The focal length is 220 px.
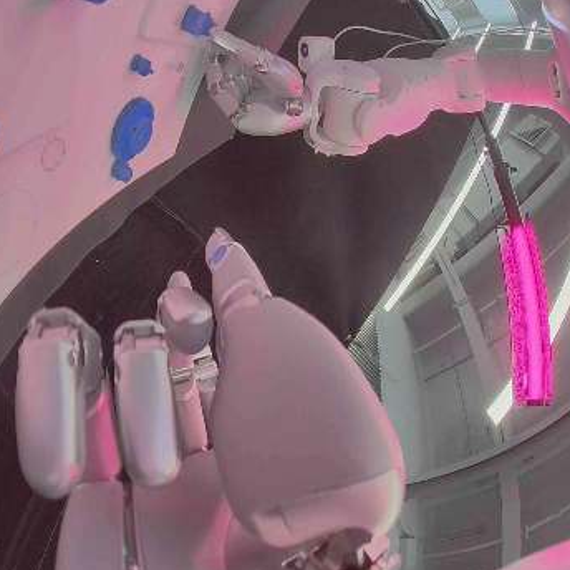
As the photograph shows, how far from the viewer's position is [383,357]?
1.917 m

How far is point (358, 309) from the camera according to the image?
1.167 m

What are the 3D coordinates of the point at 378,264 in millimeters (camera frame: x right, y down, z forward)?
(454, -85, 1052)

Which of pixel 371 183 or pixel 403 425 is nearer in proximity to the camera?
pixel 371 183

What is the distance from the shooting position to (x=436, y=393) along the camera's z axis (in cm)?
209.0

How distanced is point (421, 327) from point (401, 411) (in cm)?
122.2

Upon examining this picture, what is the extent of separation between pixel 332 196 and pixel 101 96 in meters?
0.865

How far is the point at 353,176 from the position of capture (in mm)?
868

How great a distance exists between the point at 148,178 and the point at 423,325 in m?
3.091

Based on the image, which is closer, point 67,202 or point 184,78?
point 67,202

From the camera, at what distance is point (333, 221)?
3.133 ft

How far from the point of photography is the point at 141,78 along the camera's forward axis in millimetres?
164

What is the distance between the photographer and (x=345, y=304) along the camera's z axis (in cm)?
114.9

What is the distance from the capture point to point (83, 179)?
0.525 feet

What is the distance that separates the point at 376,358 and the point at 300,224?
132.8 centimetres

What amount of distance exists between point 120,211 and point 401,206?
1.018 m

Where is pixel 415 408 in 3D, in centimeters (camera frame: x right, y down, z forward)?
(135.9, 95.4, 196.6)

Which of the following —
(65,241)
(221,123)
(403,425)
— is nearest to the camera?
(65,241)

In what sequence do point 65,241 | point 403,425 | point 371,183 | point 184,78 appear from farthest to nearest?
point 403,425, point 371,183, point 184,78, point 65,241

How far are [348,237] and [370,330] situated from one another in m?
1.186

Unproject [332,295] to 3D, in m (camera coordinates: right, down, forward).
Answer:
(0.238, 0.041, 1.126)

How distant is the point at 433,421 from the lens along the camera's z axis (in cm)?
199.0
